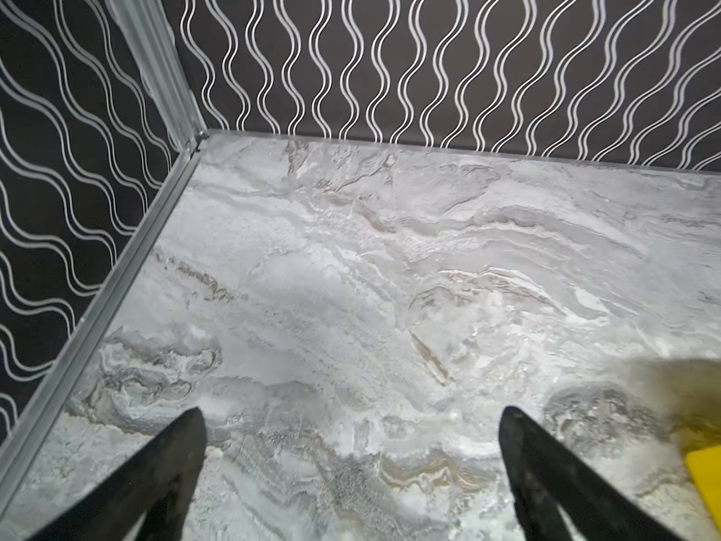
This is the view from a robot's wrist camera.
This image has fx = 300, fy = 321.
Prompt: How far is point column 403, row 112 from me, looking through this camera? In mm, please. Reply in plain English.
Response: From the lens, point column 403, row 112 is about 449 mm away.

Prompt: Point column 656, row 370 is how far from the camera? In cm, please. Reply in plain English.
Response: The distance from the camera to point column 656, row 370 is 28.1 cm.

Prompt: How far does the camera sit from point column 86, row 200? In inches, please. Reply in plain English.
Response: The camera sees point column 86, row 200 at a depth of 12.4 in.

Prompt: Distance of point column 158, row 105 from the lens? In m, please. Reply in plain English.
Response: Relative to the camera, point column 158, row 105 sits at a depth of 0.418 m.

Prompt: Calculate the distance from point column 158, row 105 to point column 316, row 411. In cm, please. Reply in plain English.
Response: The segment joining point column 158, row 105 and point column 316, row 411 has a length of 44.3 cm.

